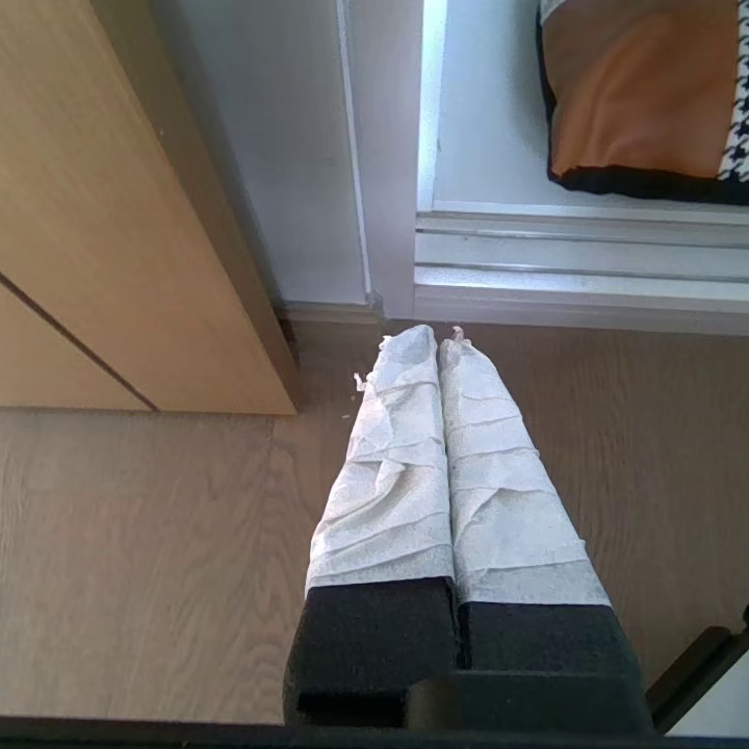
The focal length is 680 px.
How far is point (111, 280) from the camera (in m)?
0.447
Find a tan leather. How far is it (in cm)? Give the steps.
Pixel: (640, 53)
Endpoints: (552, 88), (734, 88)
Size in the image = 734 − 552 = 182 px
Actual size ≈ 17.0 cm
Depth = focal length × actual size / size in the image = 680 × 17.0 / 182 = 63.5 cm
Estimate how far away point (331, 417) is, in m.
0.759
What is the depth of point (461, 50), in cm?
85.1
